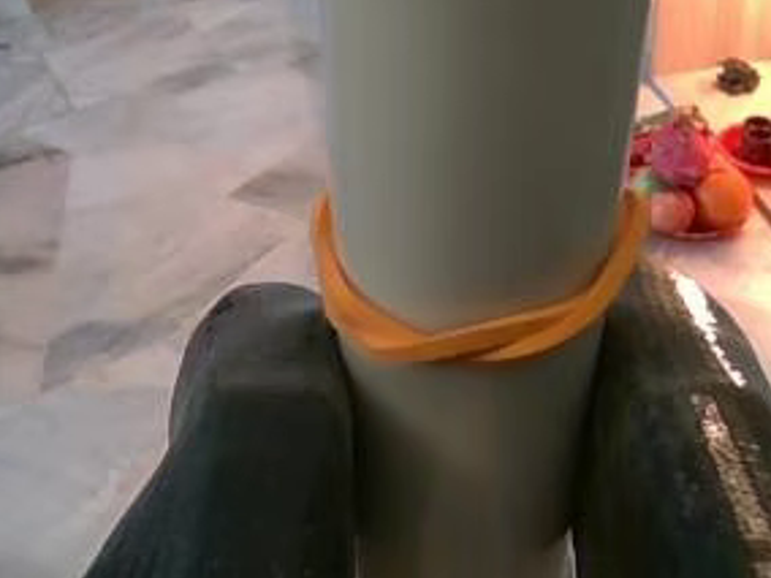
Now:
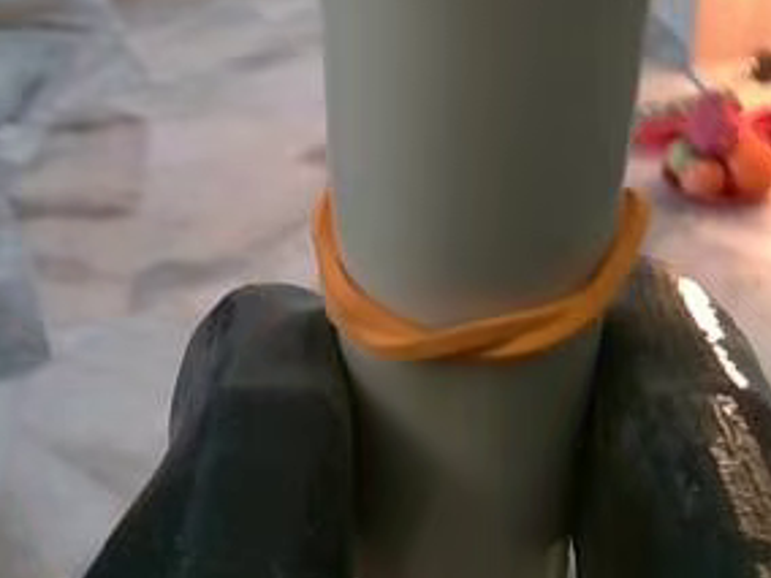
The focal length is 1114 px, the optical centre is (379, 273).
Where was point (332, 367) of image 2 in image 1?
on the gripper
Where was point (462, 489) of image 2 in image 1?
on the gripper
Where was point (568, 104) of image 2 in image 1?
on the gripper
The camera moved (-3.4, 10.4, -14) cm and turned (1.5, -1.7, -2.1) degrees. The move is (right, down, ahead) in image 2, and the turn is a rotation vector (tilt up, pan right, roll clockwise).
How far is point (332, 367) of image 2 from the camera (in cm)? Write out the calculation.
In image 1: it moves with the camera, so can't triangulate
Estimated depth ≈ 8.3 cm
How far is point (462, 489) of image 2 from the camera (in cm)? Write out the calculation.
In image 1: it moves with the camera, so can't triangulate
Estimated depth ≈ 8.3 cm
